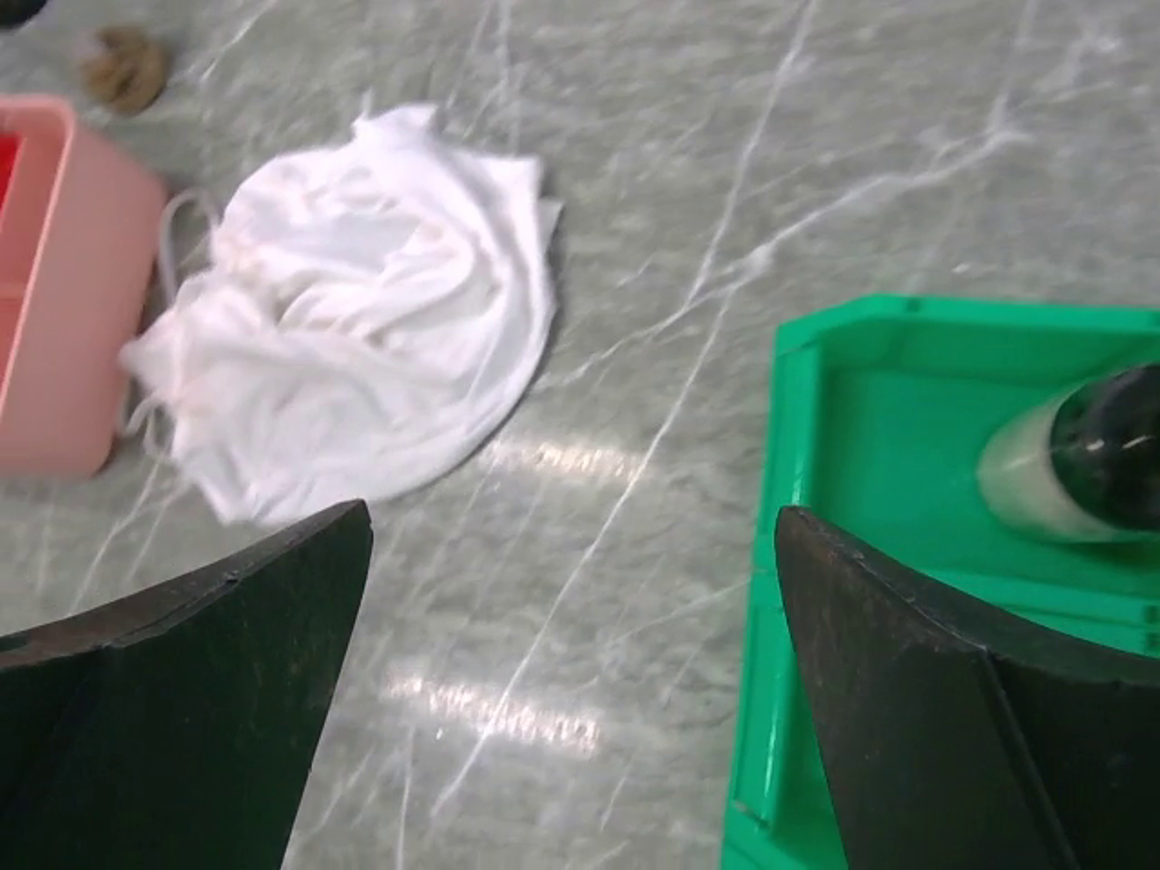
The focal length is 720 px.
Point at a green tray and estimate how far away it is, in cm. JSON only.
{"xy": [896, 388], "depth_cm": 36.1}
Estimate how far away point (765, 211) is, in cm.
39.5
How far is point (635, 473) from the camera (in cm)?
38.8
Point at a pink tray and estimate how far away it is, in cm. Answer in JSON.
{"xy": [82, 207], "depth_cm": 43.2}
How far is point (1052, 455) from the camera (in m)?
0.257
